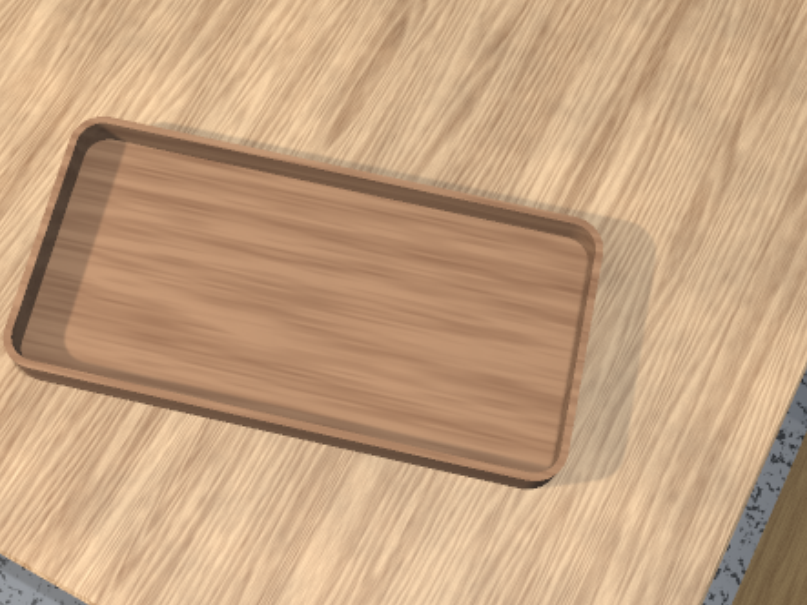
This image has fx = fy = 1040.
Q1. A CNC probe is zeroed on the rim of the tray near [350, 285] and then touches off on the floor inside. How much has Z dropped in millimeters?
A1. 16 millimetres

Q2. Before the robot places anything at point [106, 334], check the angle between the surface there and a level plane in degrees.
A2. 0°

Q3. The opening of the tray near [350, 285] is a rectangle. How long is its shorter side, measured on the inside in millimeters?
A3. 126 millimetres

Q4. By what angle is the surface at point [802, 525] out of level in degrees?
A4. 90°

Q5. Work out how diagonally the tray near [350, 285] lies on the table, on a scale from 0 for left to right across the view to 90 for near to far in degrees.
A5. 12°

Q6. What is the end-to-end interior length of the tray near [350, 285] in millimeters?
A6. 259 millimetres

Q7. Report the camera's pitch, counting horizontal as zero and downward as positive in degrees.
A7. 68°

